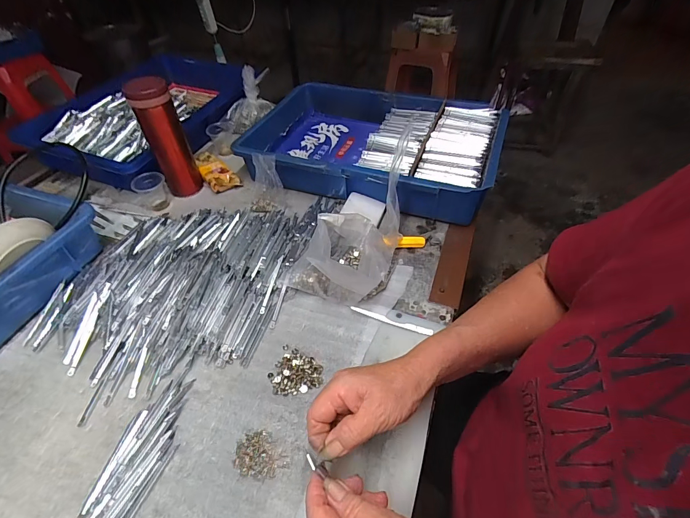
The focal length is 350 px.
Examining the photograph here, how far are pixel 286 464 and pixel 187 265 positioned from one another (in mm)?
269

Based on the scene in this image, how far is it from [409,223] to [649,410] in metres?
0.40

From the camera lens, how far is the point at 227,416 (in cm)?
36.5

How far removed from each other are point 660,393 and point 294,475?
291 mm

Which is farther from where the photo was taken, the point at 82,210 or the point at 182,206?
the point at 182,206

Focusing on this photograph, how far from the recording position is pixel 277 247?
0.50 m

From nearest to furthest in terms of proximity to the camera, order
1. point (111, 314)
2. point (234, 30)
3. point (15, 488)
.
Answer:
1. point (15, 488)
2. point (111, 314)
3. point (234, 30)

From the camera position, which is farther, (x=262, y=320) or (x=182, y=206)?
(x=182, y=206)

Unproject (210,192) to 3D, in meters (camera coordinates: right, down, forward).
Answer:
(-0.239, -0.118, 0.621)

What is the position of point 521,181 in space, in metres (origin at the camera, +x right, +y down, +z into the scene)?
(0.743, -0.328, 1.472)

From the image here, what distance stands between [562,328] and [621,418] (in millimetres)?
85

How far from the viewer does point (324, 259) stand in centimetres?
39.9

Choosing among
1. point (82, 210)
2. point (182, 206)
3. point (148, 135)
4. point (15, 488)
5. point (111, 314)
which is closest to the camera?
point (15, 488)

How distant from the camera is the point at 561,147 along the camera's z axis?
1.57m

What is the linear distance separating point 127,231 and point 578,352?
61.2 cm

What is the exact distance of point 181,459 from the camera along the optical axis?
1.118ft

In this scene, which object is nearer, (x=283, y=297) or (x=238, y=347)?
(x=238, y=347)

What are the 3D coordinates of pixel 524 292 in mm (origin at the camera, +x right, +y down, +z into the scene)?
(176, 33, 342)

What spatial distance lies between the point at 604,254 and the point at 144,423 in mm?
439

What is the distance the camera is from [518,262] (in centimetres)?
124.8

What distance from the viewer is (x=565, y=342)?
0.25m

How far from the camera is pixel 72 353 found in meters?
0.41

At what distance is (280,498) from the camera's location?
316mm
